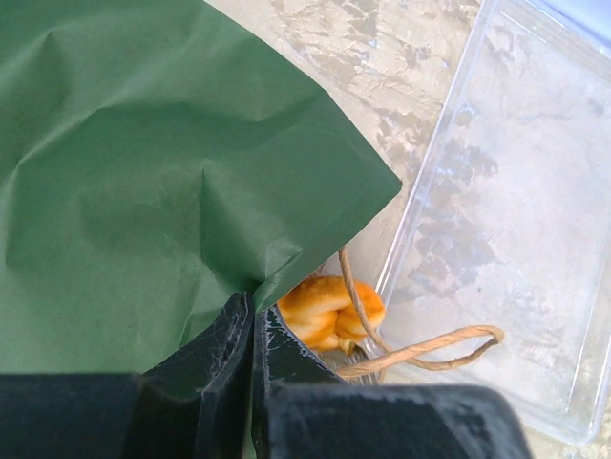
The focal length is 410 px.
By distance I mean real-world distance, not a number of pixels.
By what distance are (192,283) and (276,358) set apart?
7.26 inches

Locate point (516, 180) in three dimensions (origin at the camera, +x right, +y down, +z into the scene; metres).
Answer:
(0.200, -0.047, 0.407)

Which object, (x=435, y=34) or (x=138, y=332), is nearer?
(x=138, y=332)

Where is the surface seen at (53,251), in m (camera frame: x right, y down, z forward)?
(-0.166, 0.014, 0.258)

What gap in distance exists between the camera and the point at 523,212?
405 mm

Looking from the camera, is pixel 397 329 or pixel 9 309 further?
pixel 397 329

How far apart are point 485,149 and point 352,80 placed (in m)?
0.144

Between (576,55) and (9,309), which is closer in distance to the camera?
(9,309)

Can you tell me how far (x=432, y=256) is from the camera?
14.52 inches

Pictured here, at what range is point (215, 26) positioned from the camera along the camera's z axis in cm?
27.0

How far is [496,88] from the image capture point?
0.413 meters

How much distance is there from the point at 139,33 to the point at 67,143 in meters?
0.088

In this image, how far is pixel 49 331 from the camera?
10.09 inches

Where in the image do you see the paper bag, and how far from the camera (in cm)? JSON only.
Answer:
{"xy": [76, 182], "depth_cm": 26.0}

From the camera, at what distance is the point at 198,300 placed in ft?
0.838

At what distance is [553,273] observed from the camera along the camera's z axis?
408 millimetres

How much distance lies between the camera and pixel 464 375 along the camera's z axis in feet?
1.195

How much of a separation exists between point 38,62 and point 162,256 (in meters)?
0.153

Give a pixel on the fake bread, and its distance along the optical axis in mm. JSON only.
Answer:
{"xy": [324, 308], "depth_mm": 285}
